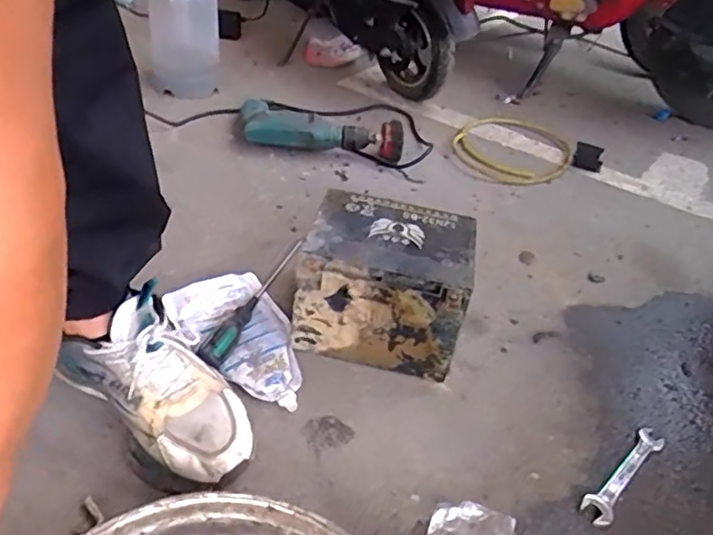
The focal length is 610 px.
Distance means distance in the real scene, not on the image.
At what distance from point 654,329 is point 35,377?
66.5 centimetres

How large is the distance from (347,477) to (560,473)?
193 mm

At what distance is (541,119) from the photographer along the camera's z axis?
116.4cm

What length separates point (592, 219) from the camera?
883 mm

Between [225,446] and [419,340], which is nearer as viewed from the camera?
[225,446]

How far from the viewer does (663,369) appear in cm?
65.0

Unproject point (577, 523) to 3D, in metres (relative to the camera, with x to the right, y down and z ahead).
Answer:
(0.187, 0.217, 0.515)

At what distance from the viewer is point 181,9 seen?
1.03 metres

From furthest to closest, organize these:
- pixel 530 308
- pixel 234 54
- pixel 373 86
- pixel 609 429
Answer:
pixel 234 54 → pixel 373 86 → pixel 530 308 → pixel 609 429

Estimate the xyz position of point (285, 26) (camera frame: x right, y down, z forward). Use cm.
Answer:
(-15.5, -52.6, 132.8)

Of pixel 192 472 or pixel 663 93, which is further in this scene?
pixel 663 93

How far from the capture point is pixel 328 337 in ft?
2.09

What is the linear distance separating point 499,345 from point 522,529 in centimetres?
22.6

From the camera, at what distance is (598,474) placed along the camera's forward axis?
1.804 feet

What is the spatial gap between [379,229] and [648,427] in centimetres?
32.8

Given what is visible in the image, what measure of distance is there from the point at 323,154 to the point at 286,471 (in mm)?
562

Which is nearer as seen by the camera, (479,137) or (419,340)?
(419,340)

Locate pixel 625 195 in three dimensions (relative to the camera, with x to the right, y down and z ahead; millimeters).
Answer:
(411, -110, 931)

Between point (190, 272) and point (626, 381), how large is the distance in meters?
0.52

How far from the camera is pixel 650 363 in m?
0.66

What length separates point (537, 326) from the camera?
0.71 m

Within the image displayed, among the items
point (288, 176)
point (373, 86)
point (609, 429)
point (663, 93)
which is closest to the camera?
point (609, 429)

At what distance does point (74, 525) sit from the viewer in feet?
1.60
